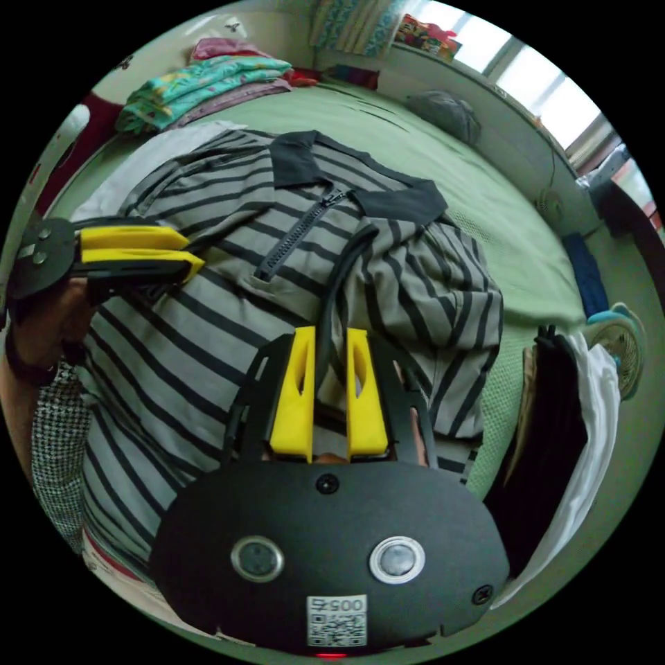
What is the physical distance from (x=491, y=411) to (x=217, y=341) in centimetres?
31.5

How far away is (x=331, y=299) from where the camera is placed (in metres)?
0.16

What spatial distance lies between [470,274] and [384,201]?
0.452ft

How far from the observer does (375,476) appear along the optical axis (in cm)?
4.6

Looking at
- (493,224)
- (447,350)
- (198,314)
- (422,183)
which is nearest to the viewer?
(198,314)

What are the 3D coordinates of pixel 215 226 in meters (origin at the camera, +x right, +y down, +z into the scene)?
(-0.125, -0.117, 0.163)

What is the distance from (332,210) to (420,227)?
0.351 ft

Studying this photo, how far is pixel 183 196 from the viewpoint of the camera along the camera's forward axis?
0.523 ft

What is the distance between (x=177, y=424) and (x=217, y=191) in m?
0.26

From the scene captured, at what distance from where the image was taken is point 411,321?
0.17 m

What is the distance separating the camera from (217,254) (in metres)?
0.16

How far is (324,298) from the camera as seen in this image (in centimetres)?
16.2

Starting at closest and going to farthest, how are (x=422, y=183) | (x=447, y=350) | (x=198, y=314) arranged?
1. (x=198, y=314)
2. (x=447, y=350)
3. (x=422, y=183)

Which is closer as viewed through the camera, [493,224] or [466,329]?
[466,329]

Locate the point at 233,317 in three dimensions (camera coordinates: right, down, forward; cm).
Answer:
(-8.8, -1.7, 15.6)

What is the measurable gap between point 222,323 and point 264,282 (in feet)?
0.17

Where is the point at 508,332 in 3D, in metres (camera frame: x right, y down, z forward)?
(0.256, -0.008, 0.216)

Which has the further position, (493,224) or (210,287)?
(493,224)

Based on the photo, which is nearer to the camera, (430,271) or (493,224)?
(430,271)

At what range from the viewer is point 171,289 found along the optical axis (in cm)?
15.3

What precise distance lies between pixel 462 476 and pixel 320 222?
12.90 inches

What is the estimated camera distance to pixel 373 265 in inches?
6.90

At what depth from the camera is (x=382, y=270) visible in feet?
0.56
